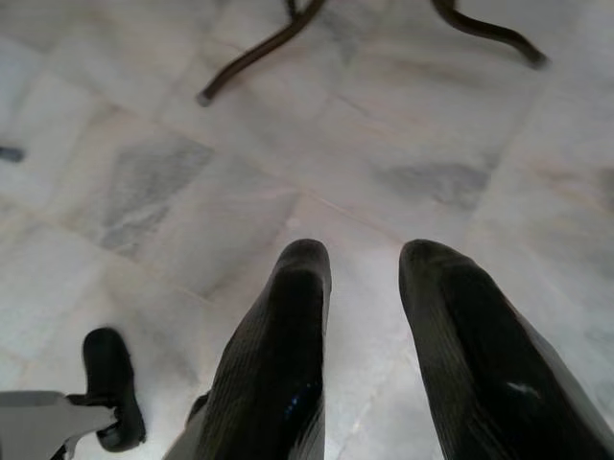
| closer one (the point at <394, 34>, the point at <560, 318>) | The point at <560, 318> |
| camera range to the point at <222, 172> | 710 mm |
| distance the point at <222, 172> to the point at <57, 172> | 327 mm |
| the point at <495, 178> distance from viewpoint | 690 mm |
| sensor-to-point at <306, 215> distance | 684 mm |
